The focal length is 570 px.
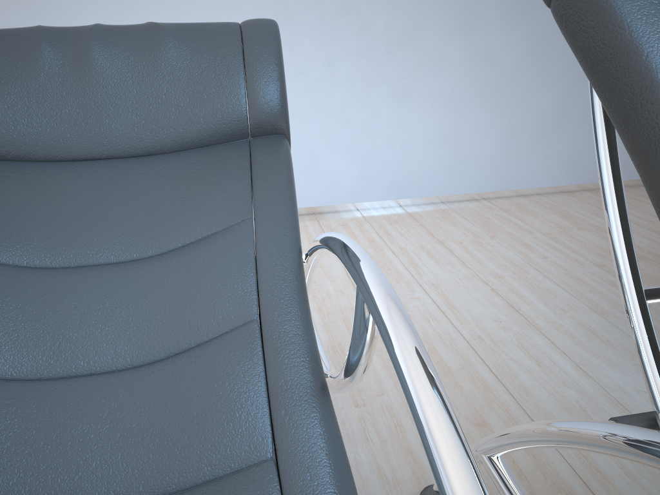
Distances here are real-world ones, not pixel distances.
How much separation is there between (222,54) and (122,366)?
64 centimetres

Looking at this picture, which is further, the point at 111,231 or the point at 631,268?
the point at 111,231

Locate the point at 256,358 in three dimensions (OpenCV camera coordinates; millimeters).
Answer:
(-104, 157, 809)

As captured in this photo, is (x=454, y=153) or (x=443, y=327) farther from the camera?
(x=454, y=153)

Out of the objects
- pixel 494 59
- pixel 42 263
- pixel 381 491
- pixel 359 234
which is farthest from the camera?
pixel 494 59

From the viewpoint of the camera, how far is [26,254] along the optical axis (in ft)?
3.07

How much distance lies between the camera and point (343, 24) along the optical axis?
9.40 ft

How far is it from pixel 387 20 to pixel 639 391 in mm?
2130

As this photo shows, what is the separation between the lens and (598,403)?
1474 millimetres

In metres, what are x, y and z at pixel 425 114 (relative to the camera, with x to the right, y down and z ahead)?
(0.51, -0.72, 3.09)

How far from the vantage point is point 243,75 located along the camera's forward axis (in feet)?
3.70

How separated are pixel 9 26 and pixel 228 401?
8.44 ft

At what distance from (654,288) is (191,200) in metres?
0.73

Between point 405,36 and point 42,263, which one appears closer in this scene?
point 42,263

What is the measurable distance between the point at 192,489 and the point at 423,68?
8.82ft

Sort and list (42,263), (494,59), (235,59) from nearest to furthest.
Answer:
(42,263), (235,59), (494,59)

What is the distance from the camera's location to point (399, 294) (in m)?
2.14

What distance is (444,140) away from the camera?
3165 millimetres

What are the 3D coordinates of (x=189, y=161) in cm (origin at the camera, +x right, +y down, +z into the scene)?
(-27, -17, 110)

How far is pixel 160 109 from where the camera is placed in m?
1.11

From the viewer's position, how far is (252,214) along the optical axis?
97 centimetres

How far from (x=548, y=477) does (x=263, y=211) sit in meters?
0.85

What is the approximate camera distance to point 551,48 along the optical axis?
310 centimetres
